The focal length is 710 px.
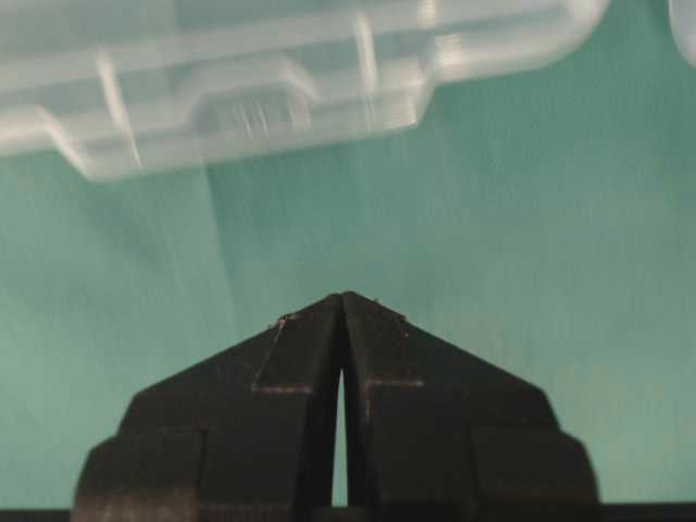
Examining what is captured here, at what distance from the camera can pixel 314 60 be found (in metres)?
0.187

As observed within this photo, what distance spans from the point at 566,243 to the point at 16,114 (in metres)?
0.162

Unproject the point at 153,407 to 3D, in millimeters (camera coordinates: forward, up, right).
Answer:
(84, -16, -23)

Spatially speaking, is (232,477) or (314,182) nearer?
(232,477)

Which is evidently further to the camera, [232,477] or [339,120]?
[339,120]

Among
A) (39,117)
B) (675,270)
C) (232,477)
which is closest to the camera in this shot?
(232,477)

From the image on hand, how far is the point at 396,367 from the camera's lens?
97 millimetres

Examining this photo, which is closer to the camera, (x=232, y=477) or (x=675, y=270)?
(x=232, y=477)

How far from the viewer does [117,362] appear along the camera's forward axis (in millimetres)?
209

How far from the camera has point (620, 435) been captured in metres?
0.247

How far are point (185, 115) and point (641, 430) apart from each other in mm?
186

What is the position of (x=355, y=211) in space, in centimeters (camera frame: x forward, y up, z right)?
(20.7, 1.7, 0.3)

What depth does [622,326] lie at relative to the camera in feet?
0.767

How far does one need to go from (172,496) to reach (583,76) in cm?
18.0

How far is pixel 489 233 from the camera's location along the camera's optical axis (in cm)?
21.6

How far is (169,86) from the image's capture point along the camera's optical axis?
185 mm

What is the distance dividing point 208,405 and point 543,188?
6.14 inches

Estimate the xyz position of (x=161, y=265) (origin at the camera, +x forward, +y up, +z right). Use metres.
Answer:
(0.202, 0.001, -0.052)

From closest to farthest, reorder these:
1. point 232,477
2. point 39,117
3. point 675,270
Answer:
point 232,477
point 39,117
point 675,270

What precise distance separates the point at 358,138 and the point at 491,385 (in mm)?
122

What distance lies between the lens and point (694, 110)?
21.5 cm

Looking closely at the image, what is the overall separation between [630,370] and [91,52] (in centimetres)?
19.4

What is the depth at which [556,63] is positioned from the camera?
204 mm
